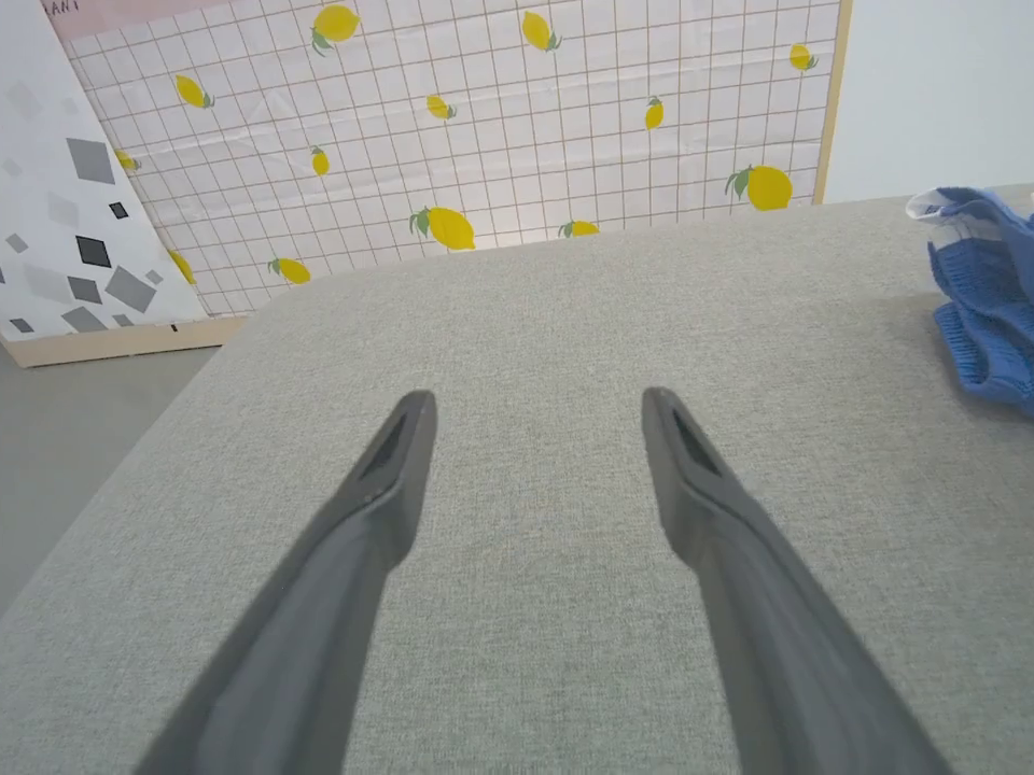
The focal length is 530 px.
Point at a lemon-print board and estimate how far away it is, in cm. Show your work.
Location: (349, 136)
Endpoints: (117, 157), (821, 157)
Span in the image = 821 - 117 = 704 px
Actual span ≈ 127.6 cm
Distance from the camera = focal length * actual span / span in the image = 530 * 127.6 / 704 = 96.1 cm
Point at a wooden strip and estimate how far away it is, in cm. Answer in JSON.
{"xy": [842, 30], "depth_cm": 79.8}
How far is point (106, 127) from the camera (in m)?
0.925
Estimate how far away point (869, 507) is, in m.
0.216
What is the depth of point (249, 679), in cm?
5.4
